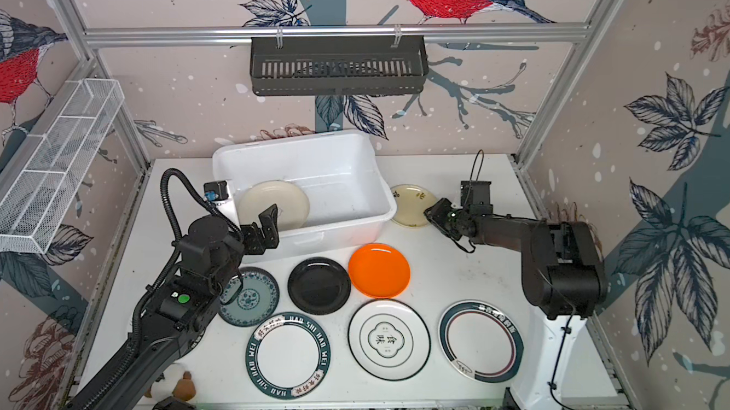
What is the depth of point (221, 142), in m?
1.249
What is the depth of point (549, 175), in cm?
115.5
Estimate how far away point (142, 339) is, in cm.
50.3
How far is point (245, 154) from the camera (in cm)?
107.9
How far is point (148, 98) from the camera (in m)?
1.117
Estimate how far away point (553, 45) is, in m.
1.000
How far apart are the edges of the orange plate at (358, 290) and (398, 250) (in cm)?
15.0
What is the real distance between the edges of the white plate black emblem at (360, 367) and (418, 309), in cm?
18.6
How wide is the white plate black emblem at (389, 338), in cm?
16.8
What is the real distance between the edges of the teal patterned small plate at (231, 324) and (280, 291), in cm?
13.4
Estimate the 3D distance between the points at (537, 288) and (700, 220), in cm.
36.9
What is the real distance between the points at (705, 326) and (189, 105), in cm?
122.2
